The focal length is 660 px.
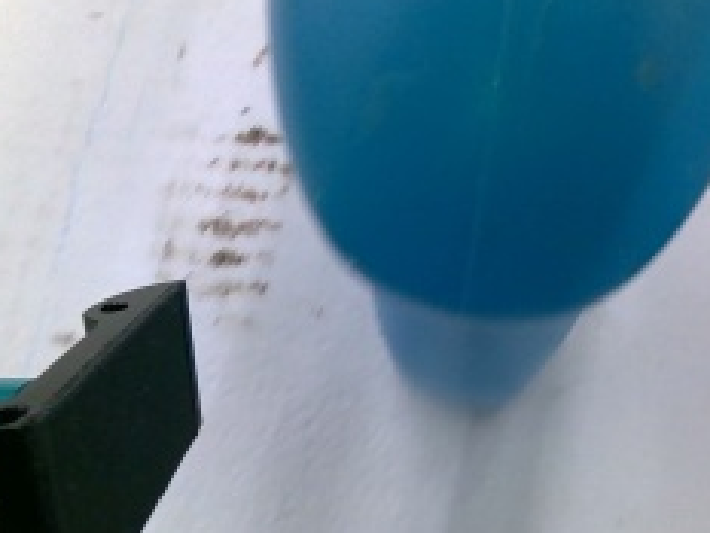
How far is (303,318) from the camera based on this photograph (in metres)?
0.220

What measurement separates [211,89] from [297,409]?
0.121 metres

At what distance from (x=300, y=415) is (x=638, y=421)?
106 millimetres

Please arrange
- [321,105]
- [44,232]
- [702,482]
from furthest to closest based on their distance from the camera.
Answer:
[44,232] → [702,482] → [321,105]

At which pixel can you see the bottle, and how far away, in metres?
(513, 120), 0.056 metres

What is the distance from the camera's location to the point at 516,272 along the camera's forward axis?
0.065 m

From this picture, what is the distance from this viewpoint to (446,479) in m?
0.199

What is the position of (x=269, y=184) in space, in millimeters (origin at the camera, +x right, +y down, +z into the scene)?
(-29, -28, 236)

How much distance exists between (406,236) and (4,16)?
26.6cm

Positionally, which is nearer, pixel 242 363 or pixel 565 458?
pixel 565 458

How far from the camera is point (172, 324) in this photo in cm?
10.0

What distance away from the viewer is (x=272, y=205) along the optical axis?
23.3 cm

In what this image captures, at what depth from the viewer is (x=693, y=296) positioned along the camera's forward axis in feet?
0.667

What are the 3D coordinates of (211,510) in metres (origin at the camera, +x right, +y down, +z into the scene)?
(-0.044, 0.076, 0.207)

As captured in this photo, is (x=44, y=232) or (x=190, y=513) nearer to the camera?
(x=190, y=513)

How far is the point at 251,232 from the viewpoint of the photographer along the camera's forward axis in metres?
0.232

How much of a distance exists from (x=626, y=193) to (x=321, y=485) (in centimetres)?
16.7

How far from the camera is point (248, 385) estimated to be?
0.217m
